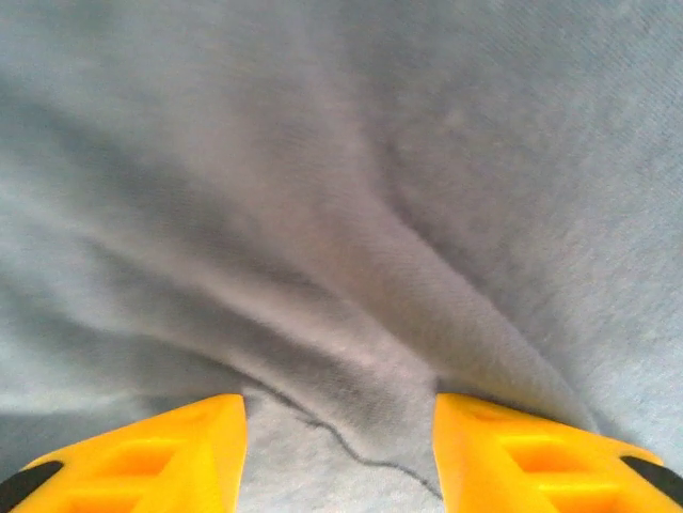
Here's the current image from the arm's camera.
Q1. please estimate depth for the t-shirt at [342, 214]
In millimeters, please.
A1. 81 millimeters

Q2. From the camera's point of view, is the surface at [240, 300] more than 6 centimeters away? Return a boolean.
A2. True

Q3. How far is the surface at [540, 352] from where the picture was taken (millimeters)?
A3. 97 millimeters

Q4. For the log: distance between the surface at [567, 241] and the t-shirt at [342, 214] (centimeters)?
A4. 4.6 centimeters

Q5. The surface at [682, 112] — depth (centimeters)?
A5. 7.3 centimeters

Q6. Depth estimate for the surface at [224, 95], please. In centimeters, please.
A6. 7.1 centimeters

